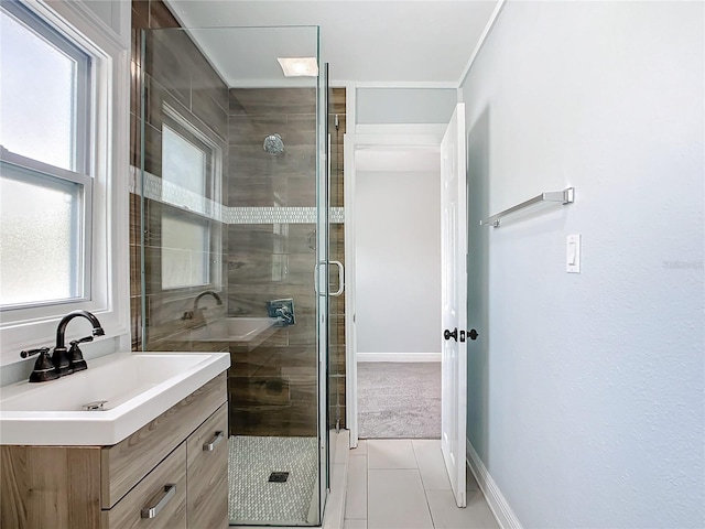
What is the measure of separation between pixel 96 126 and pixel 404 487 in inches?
93.8

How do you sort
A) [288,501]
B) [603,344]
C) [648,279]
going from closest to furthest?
1. [648,279]
2. [603,344]
3. [288,501]

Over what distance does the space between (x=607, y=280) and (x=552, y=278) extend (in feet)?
1.11

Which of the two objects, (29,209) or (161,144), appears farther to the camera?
(161,144)

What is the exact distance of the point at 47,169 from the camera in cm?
142

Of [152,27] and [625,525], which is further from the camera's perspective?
[152,27]

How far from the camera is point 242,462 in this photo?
79.7 inches

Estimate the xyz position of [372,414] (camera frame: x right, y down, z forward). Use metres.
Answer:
(0.17, 1.28, 3.50)

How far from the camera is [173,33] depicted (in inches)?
80.0

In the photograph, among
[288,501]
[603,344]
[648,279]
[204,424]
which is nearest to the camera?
[648,279]

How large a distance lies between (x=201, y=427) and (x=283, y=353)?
933 millimetres

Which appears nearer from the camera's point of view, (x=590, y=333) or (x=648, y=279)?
(x=648, y=279)

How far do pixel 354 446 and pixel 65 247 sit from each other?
2183 millimetres

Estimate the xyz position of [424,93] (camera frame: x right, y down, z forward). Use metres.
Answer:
(0.53, -1.25, 2.99)

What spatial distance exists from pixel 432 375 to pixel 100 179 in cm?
401

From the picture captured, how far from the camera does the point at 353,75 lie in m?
2.87

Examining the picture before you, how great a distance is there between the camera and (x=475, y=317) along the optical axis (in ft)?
8.45

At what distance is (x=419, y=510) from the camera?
214 centimetres

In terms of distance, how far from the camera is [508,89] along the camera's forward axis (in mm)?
1946

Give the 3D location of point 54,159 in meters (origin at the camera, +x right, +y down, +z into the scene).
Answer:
(-1.08, -0.38, 1.49)

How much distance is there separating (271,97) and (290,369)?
149 cm

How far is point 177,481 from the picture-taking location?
1.19 metres

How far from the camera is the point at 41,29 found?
1405 millimetres
